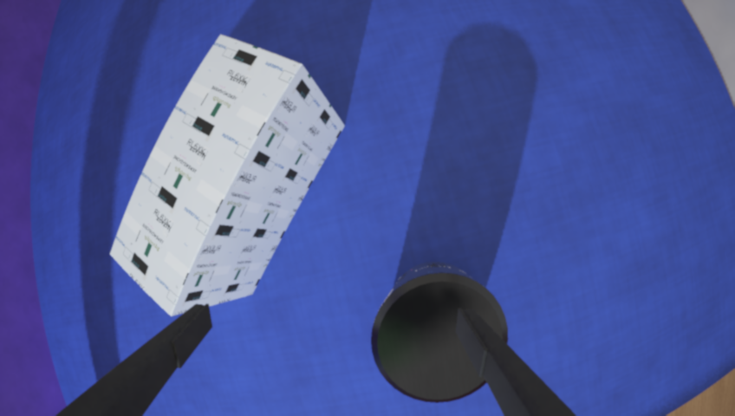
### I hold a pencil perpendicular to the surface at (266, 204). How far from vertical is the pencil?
90 deg

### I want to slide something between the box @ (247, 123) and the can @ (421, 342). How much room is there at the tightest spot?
106mm

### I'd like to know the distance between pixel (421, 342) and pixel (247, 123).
156mm

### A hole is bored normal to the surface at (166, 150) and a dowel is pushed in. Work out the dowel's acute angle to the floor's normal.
0 deg

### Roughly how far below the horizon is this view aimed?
79 deg

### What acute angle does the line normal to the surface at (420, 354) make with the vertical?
0 deg

